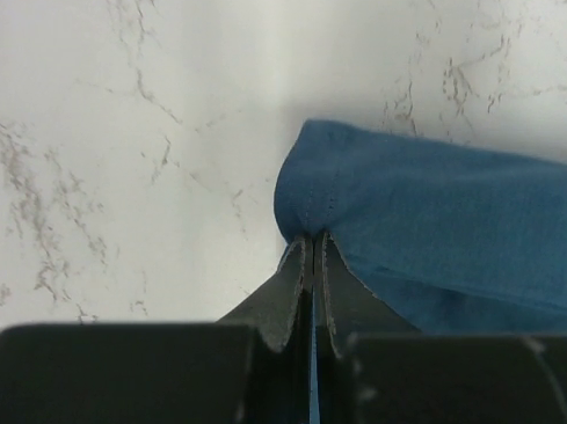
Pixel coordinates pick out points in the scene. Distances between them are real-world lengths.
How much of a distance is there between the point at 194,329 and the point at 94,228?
20.4 centimetres

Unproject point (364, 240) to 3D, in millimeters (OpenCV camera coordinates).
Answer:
(33, 11, 185)

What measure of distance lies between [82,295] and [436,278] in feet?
0.540

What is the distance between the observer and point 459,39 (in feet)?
0.620

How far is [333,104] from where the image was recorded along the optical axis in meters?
0.200

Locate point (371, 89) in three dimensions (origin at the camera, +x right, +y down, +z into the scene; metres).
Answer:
(0.039, -0.054, 0.197)

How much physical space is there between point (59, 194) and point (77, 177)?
12mm

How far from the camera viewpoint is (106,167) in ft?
0.714

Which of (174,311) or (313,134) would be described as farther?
(174,311)

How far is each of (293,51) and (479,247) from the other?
0.116 meters

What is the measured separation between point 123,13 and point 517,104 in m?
0.182

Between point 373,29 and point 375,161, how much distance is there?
0.061 m

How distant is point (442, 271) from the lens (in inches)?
7.20

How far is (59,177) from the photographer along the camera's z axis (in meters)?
0.221

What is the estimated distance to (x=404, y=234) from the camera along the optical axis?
0.183m

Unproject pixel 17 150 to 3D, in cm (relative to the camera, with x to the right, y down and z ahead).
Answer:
(-12.5, -3.0, 22.2)

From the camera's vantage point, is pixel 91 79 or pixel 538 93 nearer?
pixel 538 93

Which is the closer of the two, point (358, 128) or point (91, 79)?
point (358, 128)

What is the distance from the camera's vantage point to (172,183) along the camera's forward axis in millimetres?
214

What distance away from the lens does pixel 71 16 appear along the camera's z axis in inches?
8.32

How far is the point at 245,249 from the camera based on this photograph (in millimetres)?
213
